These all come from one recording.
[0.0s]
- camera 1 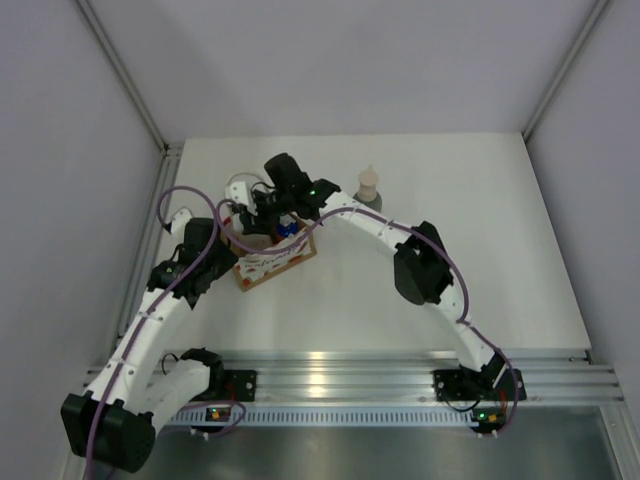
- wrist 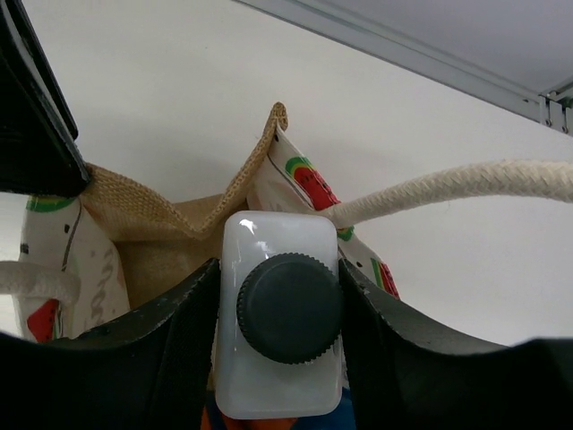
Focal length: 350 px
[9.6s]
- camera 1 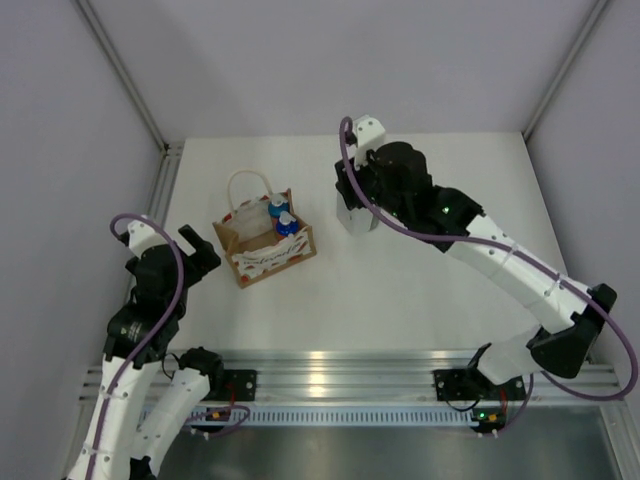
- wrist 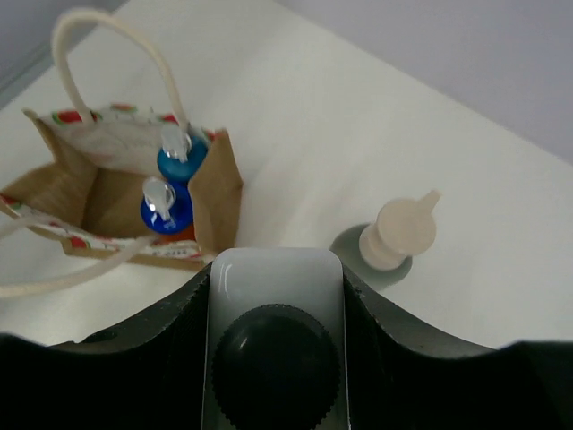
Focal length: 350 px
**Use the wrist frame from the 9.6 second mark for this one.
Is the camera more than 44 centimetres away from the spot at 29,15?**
Yes

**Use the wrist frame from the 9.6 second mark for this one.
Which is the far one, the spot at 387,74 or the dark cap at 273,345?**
The spot at 387,74

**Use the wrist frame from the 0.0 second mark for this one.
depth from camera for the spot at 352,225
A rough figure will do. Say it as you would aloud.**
Fifteen centimetres

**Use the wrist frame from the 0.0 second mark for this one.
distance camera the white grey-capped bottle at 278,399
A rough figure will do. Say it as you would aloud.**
Twelve centimetres

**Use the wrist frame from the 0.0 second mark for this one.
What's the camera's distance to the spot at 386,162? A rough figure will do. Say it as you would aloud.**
Thirty-six centimetres

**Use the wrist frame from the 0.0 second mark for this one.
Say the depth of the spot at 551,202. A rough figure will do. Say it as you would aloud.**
Forty-two centimetres

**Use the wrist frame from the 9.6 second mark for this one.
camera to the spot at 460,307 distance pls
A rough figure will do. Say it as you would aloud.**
Forty-seven centimetres

